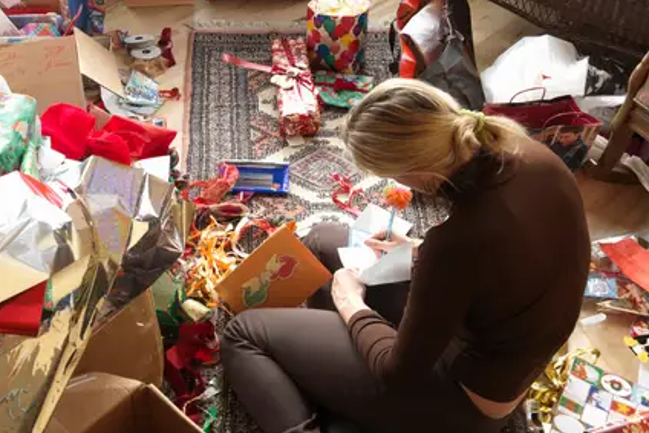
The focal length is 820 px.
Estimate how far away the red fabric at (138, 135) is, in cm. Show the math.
Opposite edges: (101, 128), (171, 146)
Real size ≈ 15.8 cm
Apparent size = √((171 - 101)² + (146 - 128)²) = 72 px
Depth = focal length × real size / apparent size = 820 × 15.8 / 72 = 179.9 cm
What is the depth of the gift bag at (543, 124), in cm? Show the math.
Opposite edges: (488, 102), (581, 166)
Real size ≈ 29.7 cm
Apparent size = √((581 - 488)² + (166 - 102)²) = 113 px
Depth = focal length × real size / apparent size = 820 × 29.7 / 113 = 215.5 cm
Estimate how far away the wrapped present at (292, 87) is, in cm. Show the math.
Opposite edges: (285, 35), (303, 137)
Real size ≈ 32.6 cm
Apparent size = √((303 - 285)² + (137 - 35)²) = 104 px
Depth = focal length × real size / apparent size = 820 × 32.6 / 104 = 257.0 cm
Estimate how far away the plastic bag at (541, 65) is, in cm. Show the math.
Opposite edges: (480, 75), (589, 66)
Real size ≈ 32.6 cm
Apparent size = √((589 - 480)² + (75 - 66)²) = 109 px
Depth = focal length × real size / apparent size = 820 × 32.6 / 109 = 245.2 cm
